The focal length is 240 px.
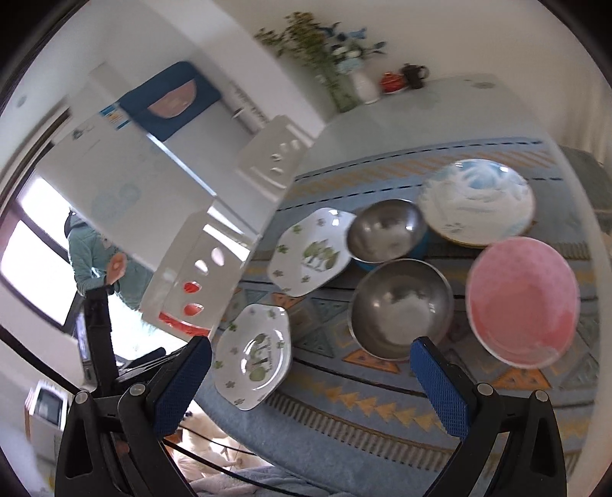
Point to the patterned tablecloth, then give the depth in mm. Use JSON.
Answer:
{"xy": [383, 413], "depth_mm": 233}

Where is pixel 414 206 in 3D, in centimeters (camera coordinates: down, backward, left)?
(-8.7, -29.2, -14.5)

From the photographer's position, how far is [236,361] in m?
0.40

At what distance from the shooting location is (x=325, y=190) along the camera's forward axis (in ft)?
1.82

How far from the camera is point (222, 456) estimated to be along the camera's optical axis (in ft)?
3.50

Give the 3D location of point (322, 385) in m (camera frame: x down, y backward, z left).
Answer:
(0.160, -0.297, -0.019)

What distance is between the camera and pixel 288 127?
2.602ft

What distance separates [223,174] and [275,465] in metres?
1.19

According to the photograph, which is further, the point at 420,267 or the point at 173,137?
the point at 173,137

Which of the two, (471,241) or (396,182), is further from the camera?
(396,182)

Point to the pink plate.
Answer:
[522, 304]

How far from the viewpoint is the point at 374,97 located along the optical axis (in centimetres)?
72.7

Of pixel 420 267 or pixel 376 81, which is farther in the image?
pixel 376 81

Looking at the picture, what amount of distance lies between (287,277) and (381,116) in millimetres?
623

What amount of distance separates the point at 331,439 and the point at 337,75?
3.629ft

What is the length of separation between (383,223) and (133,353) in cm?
202.4

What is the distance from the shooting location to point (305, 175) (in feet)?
2.16

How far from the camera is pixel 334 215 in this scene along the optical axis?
17.11 inches

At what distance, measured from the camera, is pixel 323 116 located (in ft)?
2.75
